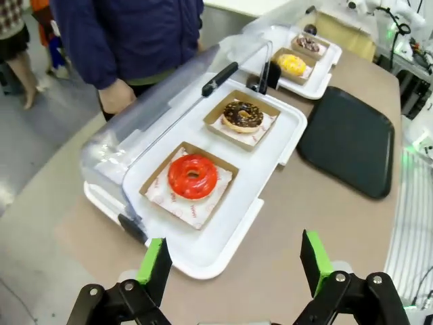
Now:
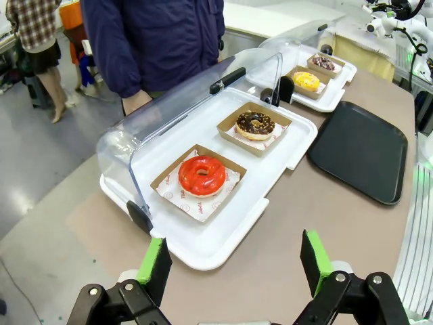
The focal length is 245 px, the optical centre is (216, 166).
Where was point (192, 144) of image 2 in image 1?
[179, 142]
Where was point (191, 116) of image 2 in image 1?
[174, 107]
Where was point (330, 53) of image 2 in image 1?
[314, 33]
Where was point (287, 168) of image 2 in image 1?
[279, 164]
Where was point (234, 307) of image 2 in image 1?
[236, 312]
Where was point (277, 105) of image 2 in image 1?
[264, 93]
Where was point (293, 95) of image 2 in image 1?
[280, 80]
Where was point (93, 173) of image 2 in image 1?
[69, 160]
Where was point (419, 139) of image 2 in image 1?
[403, 123]
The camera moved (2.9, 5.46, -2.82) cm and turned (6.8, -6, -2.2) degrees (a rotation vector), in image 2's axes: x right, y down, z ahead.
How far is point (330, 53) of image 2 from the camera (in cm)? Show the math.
In image 1: (314, 33)
Lens distortion: too large to triangulate
Depth by eye ≈ 91.4 cm
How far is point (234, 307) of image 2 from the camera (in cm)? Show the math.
In image 1: (236, 312)
Lens distortion: too large to triangulate
Depth by eye ≈ 34.0 cm
